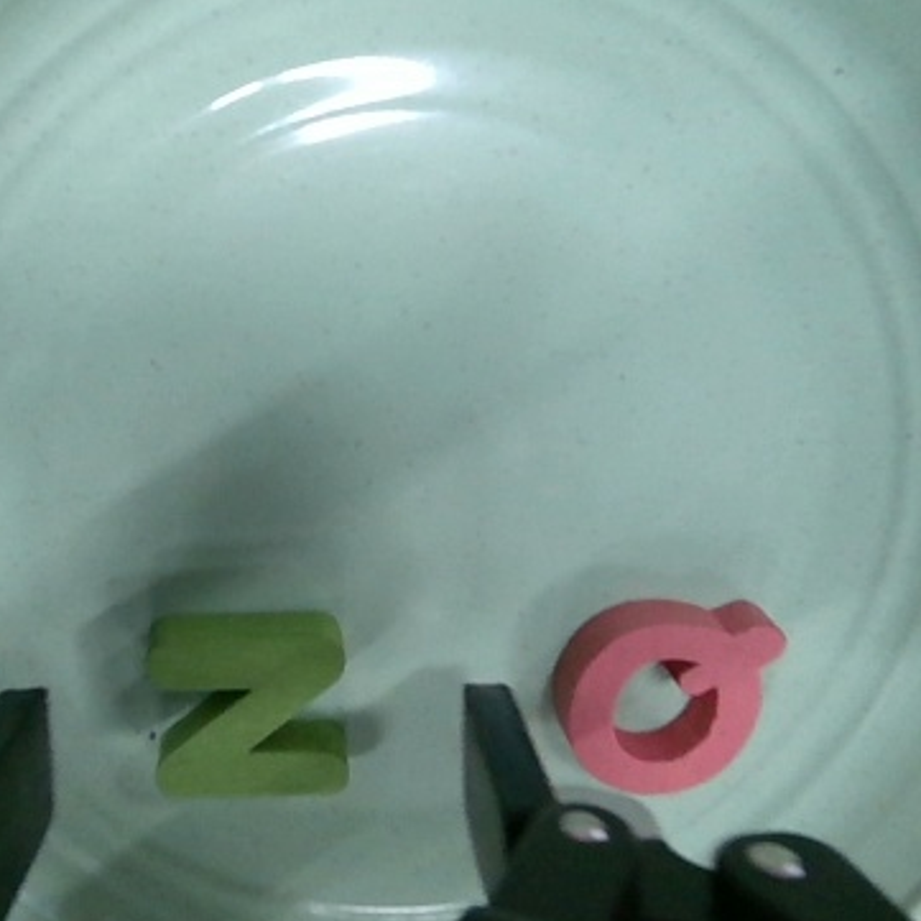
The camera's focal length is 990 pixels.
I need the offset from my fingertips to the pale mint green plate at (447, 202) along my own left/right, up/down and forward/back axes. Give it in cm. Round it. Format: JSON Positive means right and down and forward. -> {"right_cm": 3, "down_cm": -9, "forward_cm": -1}
